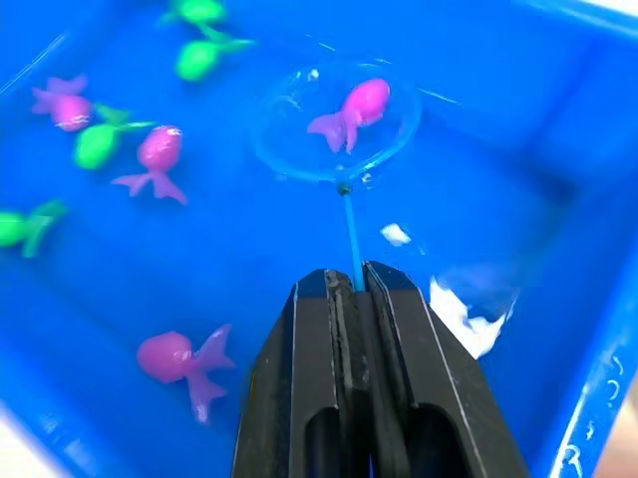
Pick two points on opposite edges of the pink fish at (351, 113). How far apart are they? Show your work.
True size: about 3.4 cm
Opposite edges: (327, 141), (382, 79)
Size in pixels = sqrt((382 - 327)^2 + (141 - 79)^2) = 83 px
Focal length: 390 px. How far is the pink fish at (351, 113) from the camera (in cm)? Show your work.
Distance from the camera = focal length * true size / size in pixels = 390 * 3.4 / 83 = 16.0 cm
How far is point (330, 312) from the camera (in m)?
0.071
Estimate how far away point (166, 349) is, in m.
0.148
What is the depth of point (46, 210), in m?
0.190
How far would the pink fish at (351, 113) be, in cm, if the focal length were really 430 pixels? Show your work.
Distance from the camera = focal length * true size / size in pixels = 430 * 3.4 / 83 = 17.6 cm
